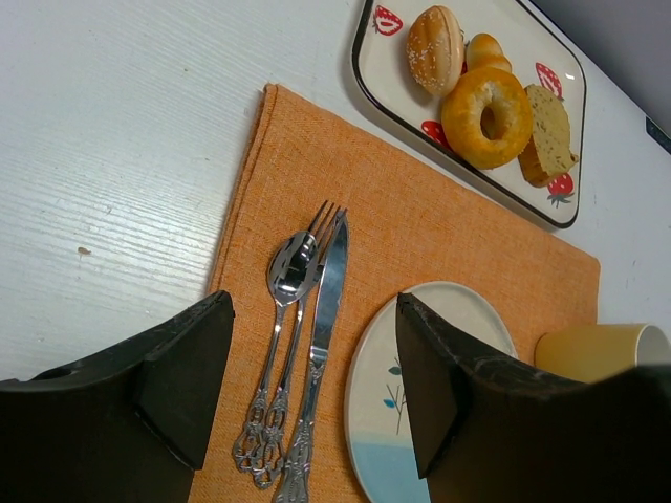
Prompt: How far away does the bread slice sit from the point where this was shot, in centimetres?
Response: 47.5 cm

Prompt: check: width of the bagel at column 485, row 88 < 10 cm?
Response: yes

Prompt: From the bagel at column 485, row 88, how far is the bread slice at column 546, row 157, in centimetres?
Response: 13.8 cm

